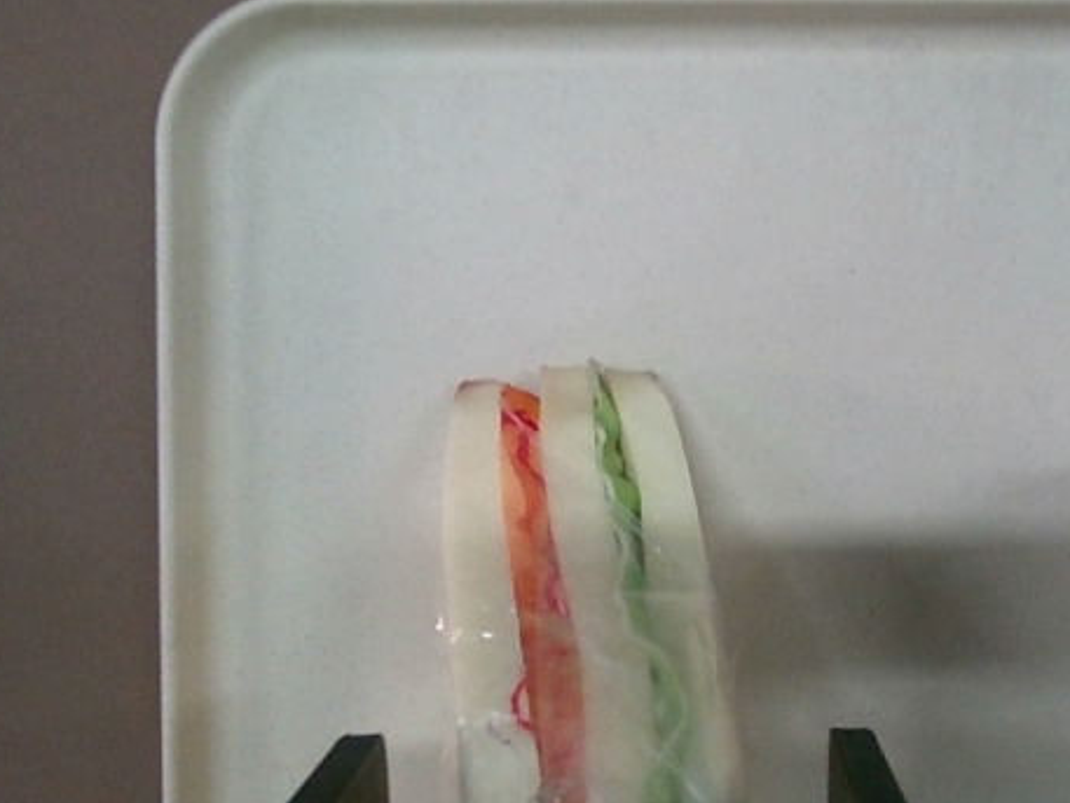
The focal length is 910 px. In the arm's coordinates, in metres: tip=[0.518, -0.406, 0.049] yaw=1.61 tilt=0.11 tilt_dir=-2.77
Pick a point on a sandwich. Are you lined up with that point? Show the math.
Sandwich: at (595, 670)
Spot straight below the gripper: (600, 716)
Offset right in the picture ≈ 0.000 m
Offset up in the picture ≈ 0.012 m
Picture right, in the arm's axes = (cos(yaw), sin(yaw)) = (cos(1.61), sin(1.61)) = (-0.039, 0.999)
Picture up, in the arm's axes = (-sin(yaw), cos(yaw)) = (-0.999, -0.039)
Move = offset right * picture right + offset up * picture up = 0.000 * (-0.039, 0.999) + 0.012 * (-0.999, -0.039) = (-0.012, 0.000) m
Target = tip + move = (0.518, -0.406) + (-0.012, 0.000) = (0.506, -0.406) m
Length of the move = sqrt((-0.012)^2 + 0.000^2) = 0.012 m
Lined up (within 0.02 m)? 0.012 < 0.02, so yes
